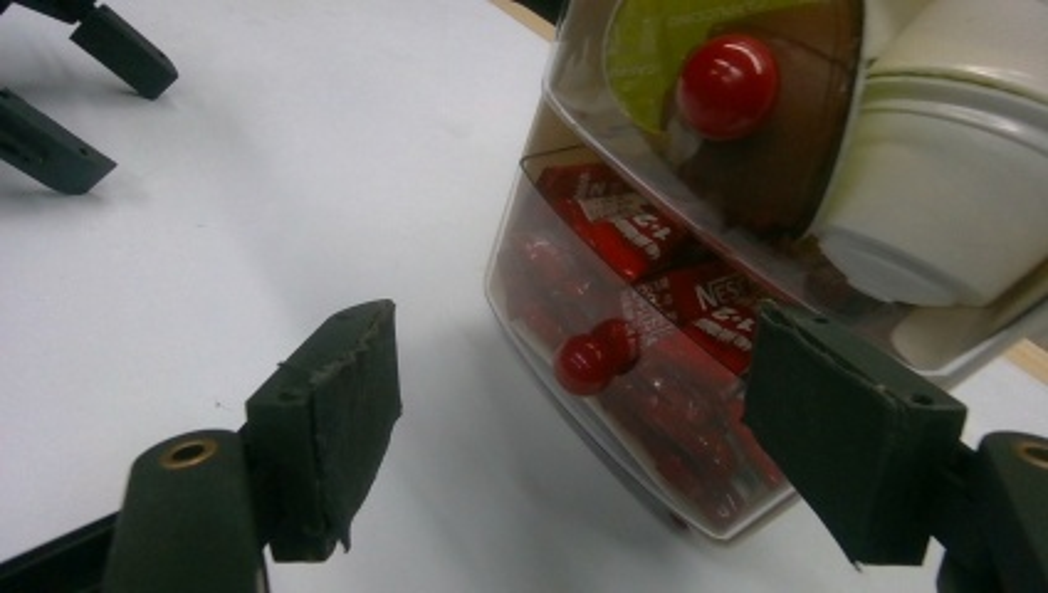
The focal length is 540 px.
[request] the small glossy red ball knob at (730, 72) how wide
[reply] Probably around 0.016 meters.
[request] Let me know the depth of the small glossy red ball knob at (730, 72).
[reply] I'd estimate 0.091 meters.
